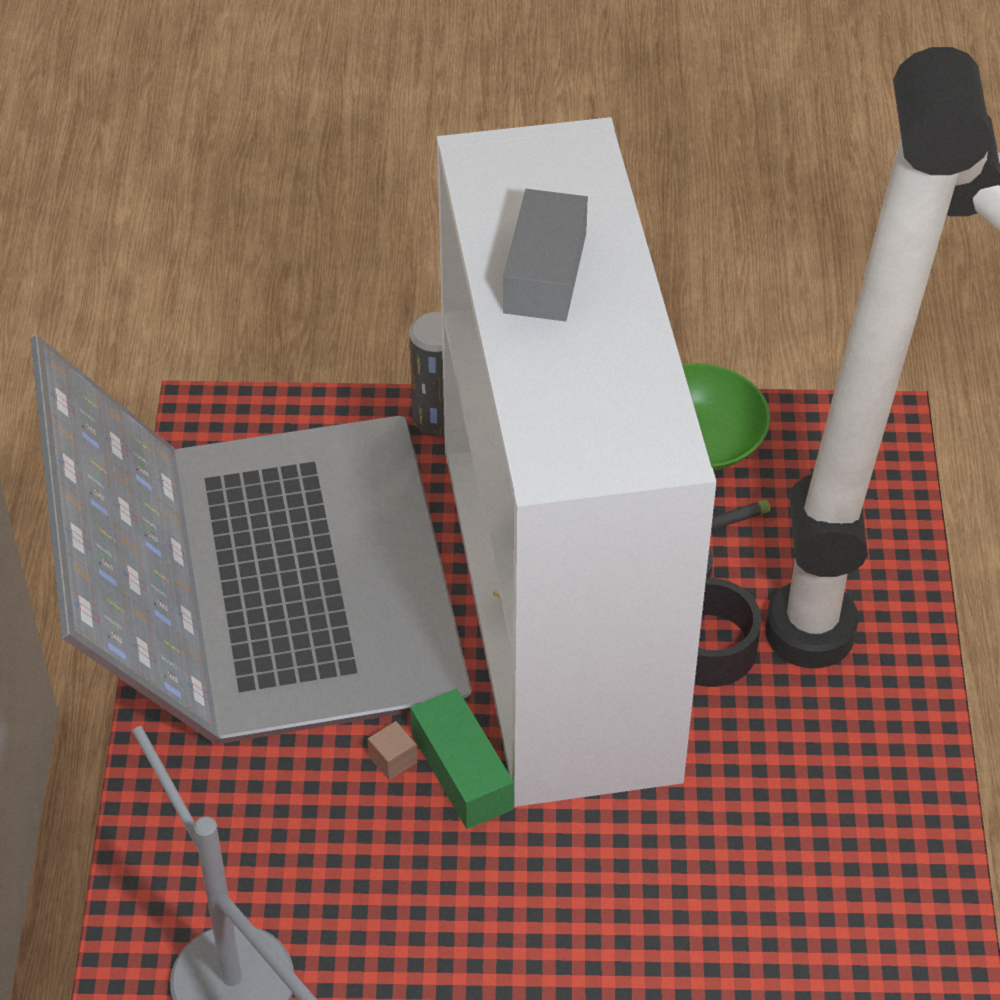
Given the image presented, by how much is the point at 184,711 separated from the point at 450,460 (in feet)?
1.337

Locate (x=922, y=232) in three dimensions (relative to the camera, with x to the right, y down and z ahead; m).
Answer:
(0.322, -0.204, 1.831)

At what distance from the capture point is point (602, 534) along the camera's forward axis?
1866mm

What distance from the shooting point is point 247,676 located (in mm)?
2223

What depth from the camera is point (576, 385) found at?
1.902 meters

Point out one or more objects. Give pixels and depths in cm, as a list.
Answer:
- block [462, 758]: 212.8 cm

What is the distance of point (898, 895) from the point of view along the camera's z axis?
6.859ft

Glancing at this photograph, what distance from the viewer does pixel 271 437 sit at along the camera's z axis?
7.912 ft

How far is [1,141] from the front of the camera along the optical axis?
363.1 centimetres

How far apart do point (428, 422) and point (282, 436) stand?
5.81 inches

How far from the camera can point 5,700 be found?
2.666 meters

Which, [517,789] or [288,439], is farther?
[288,439]

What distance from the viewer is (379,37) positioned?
149.09 inches

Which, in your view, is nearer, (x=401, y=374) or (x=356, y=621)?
(x=356, y=621)

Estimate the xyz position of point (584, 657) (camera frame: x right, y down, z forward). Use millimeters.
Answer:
(70, 131, 1989)

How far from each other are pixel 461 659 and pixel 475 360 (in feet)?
0.917

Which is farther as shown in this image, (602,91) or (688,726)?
(602,91)

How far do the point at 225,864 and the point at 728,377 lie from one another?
726 mm
